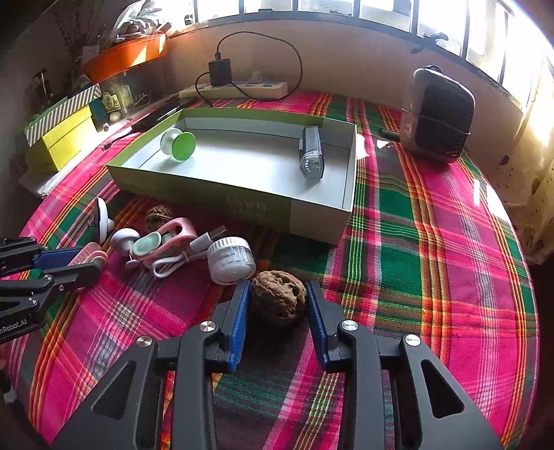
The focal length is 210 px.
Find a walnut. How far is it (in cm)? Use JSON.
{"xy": [279, 294], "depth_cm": 10.1}
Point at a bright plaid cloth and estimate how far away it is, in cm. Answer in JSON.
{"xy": [424, 261], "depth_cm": 13.9}
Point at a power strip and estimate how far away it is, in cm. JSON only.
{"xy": [268, 89], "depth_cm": 36.1}
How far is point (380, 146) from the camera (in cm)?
25.5
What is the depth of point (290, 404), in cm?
8.6
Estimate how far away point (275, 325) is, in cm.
11.6
